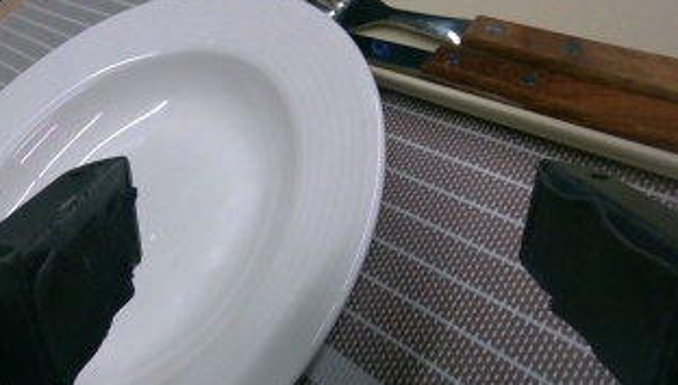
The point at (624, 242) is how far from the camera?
7.6 centimeters.

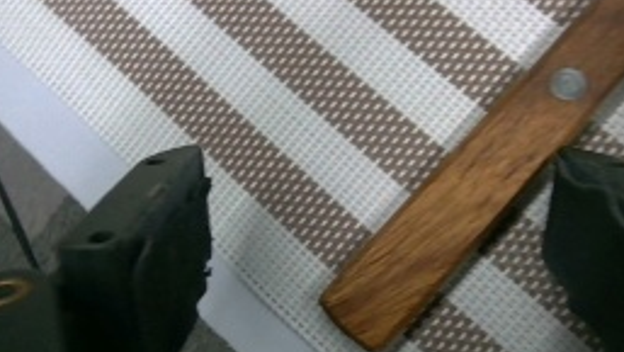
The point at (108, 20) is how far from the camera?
12.2 centimeters.

